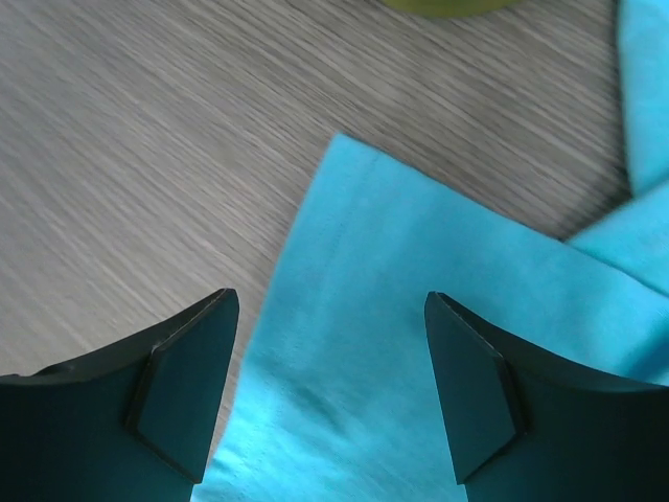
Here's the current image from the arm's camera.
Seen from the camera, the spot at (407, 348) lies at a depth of 0.157 m.
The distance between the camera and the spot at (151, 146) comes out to 0.180 m.
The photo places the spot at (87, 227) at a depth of 0.188 m.
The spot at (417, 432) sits 0.157 m from the camera.
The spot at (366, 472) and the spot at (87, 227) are 0.163 m apart.
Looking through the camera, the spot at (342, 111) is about 0.162 m away.
